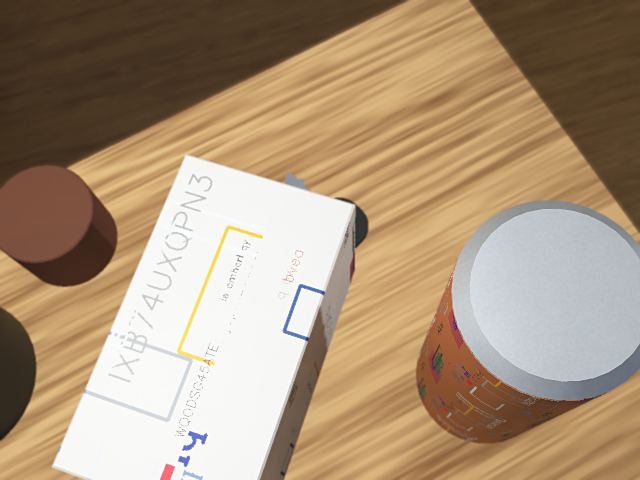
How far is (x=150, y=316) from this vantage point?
25.8cm

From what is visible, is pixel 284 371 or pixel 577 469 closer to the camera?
pixel 284 371

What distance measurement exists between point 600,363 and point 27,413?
0.237 m

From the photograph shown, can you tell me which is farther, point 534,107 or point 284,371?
point 534,107

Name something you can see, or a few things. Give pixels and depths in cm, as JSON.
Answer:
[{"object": "can", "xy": [532, 321], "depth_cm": 19.5}]

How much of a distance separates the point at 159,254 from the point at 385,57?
16.7 cm

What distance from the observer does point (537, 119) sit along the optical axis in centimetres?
36.2

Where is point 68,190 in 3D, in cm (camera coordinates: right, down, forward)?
(-10.3, -2.0, 32.0)

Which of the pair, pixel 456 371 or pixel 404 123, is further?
pixel 404 123

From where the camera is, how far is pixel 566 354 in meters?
0.192

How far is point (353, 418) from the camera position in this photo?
321mm

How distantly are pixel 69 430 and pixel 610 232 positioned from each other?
172 mm

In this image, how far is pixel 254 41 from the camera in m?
1.697

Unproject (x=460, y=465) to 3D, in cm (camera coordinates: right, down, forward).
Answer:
(5.6, 9.0, 31.3)

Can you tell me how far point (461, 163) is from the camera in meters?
0.356

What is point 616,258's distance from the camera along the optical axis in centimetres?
20.0

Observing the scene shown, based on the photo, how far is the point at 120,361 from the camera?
25.4cm
